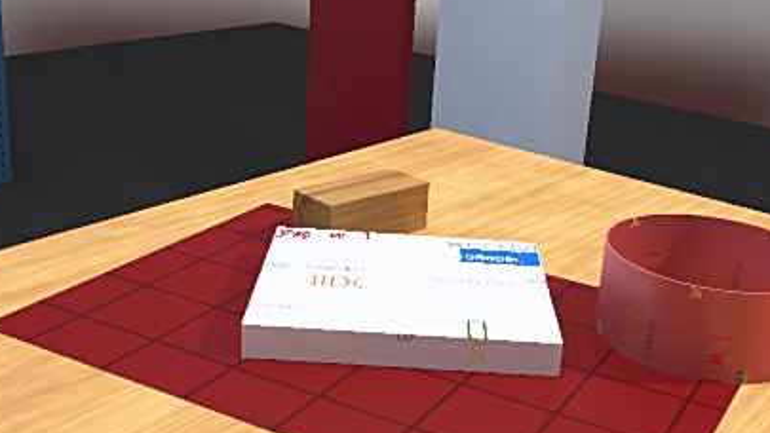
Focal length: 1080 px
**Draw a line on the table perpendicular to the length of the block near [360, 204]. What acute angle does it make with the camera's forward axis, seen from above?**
43 deg

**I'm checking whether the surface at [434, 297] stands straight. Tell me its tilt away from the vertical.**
90 deg

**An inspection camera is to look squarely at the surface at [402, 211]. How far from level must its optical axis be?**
0 deg

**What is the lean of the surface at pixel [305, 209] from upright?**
0 deg

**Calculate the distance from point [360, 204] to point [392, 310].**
15.5 centimeters

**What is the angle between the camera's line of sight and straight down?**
70 deg

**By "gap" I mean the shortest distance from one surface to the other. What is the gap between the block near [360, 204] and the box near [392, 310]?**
0.8 centimeters

